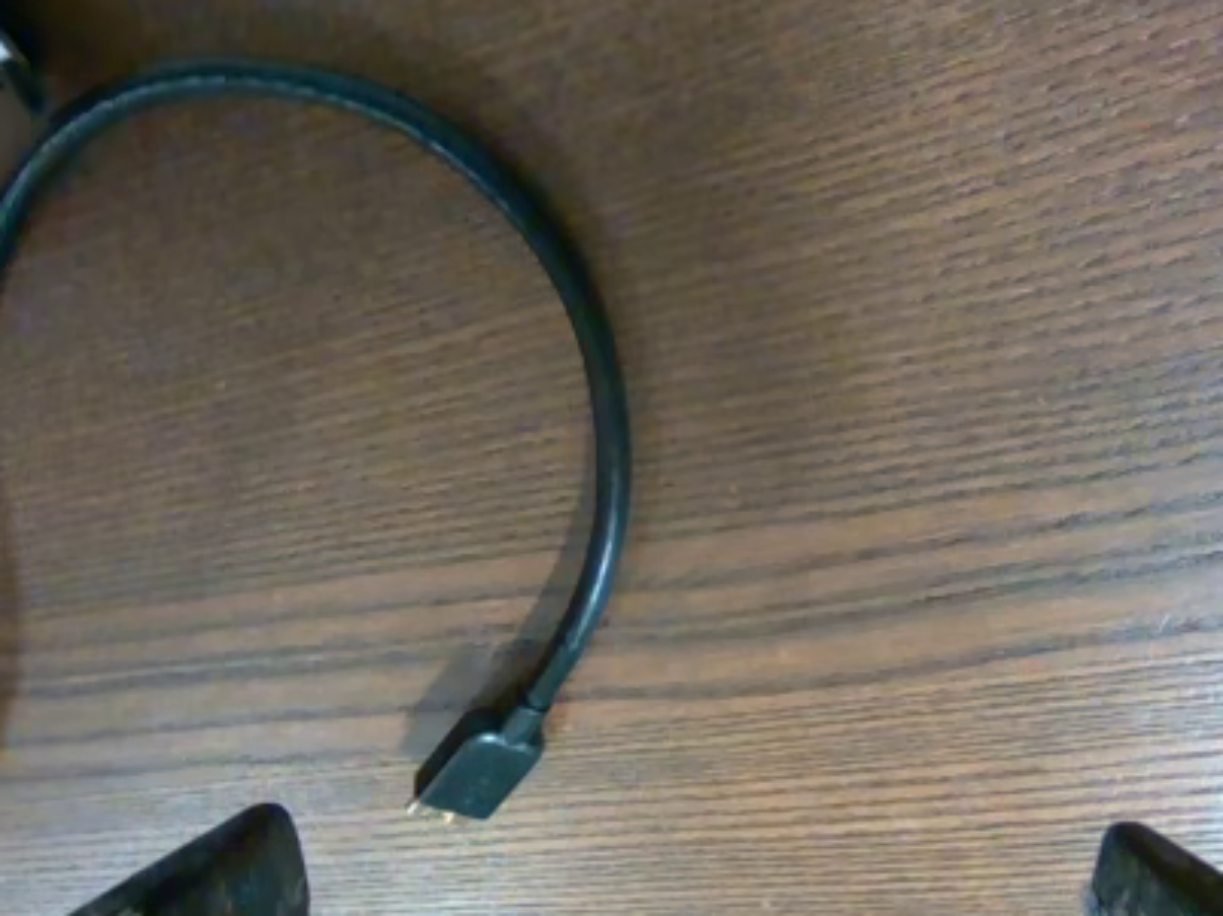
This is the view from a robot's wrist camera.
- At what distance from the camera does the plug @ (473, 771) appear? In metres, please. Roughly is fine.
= 0.18
